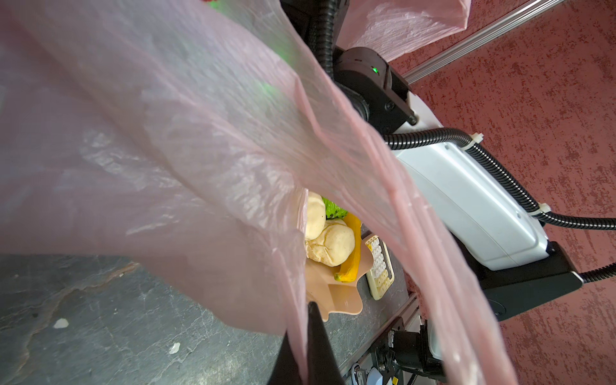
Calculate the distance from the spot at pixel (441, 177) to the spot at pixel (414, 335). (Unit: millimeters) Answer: 406 millimeters.
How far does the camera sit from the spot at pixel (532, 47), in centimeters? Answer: 64.9 centimeters.
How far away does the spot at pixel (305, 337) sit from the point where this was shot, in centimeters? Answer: 7.2 centimeters.
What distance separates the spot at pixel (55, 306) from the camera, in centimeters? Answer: 14.4 centimeters.
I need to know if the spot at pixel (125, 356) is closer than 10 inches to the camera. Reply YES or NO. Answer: YES.
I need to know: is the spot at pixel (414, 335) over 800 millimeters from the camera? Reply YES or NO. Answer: NO.
